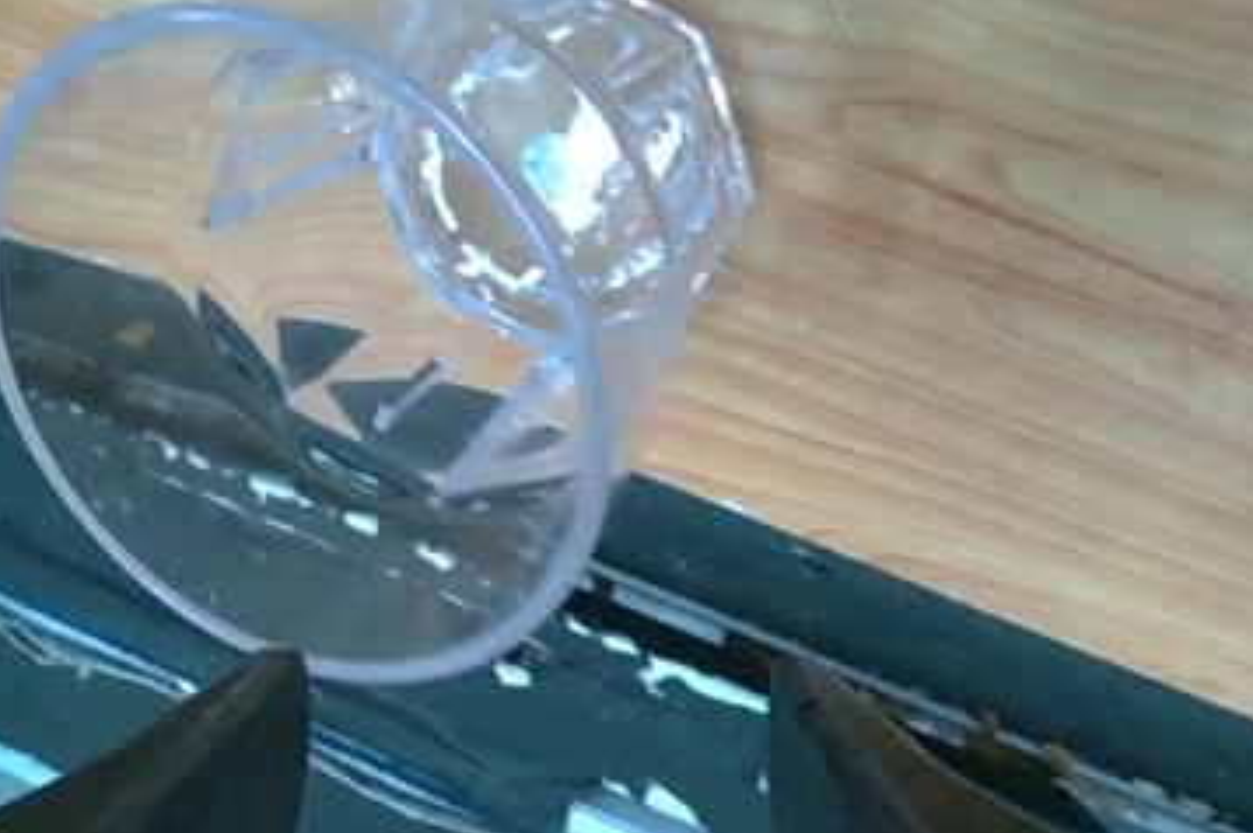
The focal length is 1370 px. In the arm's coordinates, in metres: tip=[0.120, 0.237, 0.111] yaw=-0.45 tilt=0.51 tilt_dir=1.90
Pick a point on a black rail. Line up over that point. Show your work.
Black rail: at (1167, 792)
Where the gripper would land: (772, 358)
Offset right in the image ~ 0.079 m
Offset up in the image ~ -0.080 m
Image right, in the arm's axes = (cos(yaw), sin(yaw)) = (cos(-0.45), sin(-0.45)) = (0.900, -0.435)
Image up, in the arm's axes = (-sin(yaw), cos(yaw)) = (0.435, 0.900)
Move = offset right * image right + offset up * image up = 0.079 * (0.900, -0.435) + (-0.080) * (0.435, 0.900) = (0.036, -0.106) m
Goal = tip + move = (0.120, 0.237) + (0.036, -0.106) = (0.156, 0.131) m
Distance to move = sqrt(0.036**2 + (-0.106)**2) = 0.112 m
Lined up to begin with (within 0.02 m)? 0.112 >= 0.02, so no
